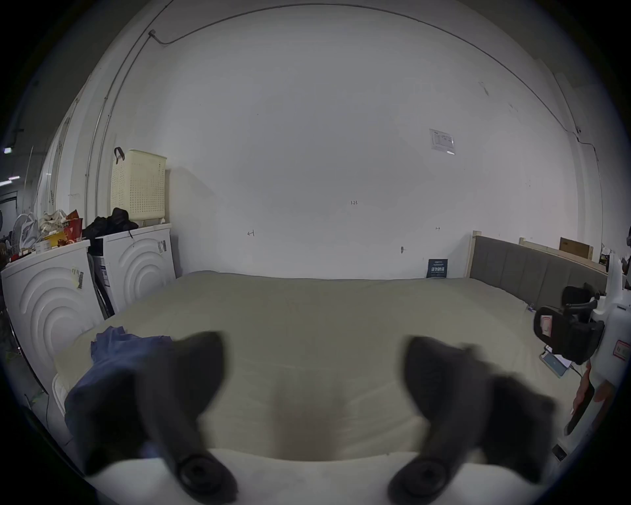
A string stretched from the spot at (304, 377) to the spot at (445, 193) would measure 53 in.
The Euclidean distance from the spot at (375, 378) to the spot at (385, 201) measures 39 in.
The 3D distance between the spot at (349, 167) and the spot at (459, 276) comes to 45 in.
